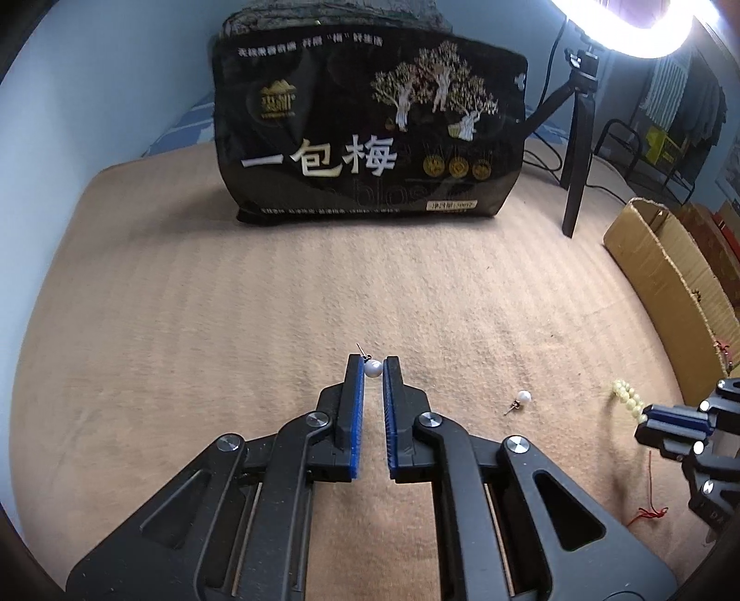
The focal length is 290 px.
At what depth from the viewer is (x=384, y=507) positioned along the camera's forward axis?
107 millimetres

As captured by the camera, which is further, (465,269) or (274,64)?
(465,269)

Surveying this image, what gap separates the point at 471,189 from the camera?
0.210 metres

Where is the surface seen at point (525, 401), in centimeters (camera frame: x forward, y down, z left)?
(13.8, 6.3, -8.9)

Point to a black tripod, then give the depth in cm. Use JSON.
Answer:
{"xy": [577, 152], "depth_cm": 20.8}

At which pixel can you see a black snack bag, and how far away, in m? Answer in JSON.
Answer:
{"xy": [370, 134], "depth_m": 0.179}

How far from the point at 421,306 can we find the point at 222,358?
0.409 ft

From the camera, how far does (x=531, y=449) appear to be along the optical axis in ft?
0.201

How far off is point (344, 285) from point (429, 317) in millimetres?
58

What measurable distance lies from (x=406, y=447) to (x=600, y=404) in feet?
0.541

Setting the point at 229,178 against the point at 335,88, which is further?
the point at 229,178

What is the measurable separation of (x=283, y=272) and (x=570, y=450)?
8.65 inches

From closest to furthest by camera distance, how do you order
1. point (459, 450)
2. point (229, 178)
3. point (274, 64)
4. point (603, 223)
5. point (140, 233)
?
point (459, 450)
point (274, 64)
point (229, 178)
point (140, 233)
point (603, 223)

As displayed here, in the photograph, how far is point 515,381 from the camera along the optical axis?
0.149 meters

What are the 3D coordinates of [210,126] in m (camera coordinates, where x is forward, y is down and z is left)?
(0.391, -0.297, 0.288)

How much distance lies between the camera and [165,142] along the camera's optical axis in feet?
1.216

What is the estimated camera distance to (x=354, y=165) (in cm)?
19.1

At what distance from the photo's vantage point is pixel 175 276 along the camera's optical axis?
176 millimetres

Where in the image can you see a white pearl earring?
(373, 369)

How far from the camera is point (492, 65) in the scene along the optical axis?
0.480ft
